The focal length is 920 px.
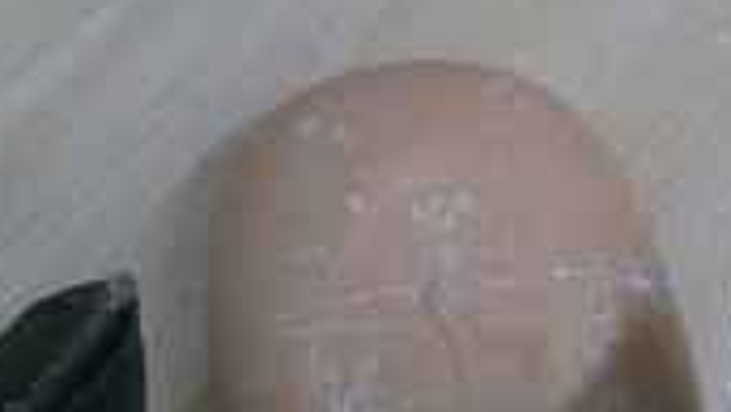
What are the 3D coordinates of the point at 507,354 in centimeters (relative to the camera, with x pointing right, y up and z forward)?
(1.5, -1.6, 9.9)

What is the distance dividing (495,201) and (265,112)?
4.5 centimetres

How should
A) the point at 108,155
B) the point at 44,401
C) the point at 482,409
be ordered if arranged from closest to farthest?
the point at 44,401 < the point at 482,409 < the point at 108,155

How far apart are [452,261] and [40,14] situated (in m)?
0.075

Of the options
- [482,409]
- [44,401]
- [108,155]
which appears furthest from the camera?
[108,155]

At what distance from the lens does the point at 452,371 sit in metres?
0.098

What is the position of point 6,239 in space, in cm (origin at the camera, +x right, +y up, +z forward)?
(-5.0, -0.5, 12.6)

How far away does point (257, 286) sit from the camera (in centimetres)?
10.4

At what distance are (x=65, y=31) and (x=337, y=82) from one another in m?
0.046

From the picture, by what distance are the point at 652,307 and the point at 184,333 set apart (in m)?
0.061

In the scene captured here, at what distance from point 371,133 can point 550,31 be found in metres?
0.049

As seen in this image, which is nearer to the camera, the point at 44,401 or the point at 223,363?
the point at 44,401

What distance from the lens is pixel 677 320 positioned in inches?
4.22

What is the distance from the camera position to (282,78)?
0.138 metres

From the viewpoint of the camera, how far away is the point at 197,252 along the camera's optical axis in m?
0.129

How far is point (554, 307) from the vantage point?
0.331 feet

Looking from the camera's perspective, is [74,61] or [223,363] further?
[74,61]

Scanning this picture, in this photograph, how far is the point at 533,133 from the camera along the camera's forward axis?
110mm

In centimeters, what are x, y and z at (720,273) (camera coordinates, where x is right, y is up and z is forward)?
(5.3, -1.0, 13.6)

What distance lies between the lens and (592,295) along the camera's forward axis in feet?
0.336

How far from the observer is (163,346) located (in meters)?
0.124

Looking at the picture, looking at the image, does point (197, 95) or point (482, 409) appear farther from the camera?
point (197, 95)

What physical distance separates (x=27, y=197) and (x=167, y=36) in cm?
3.1
